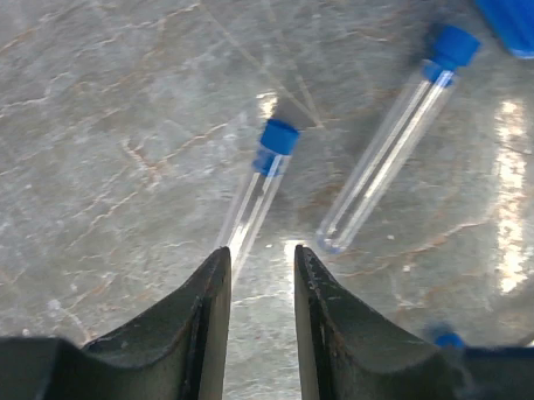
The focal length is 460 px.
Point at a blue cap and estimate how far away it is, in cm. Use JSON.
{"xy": [456, 46], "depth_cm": 14.3}
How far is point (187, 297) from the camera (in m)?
0.101
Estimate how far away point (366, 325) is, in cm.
8.4
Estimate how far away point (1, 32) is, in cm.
17.5
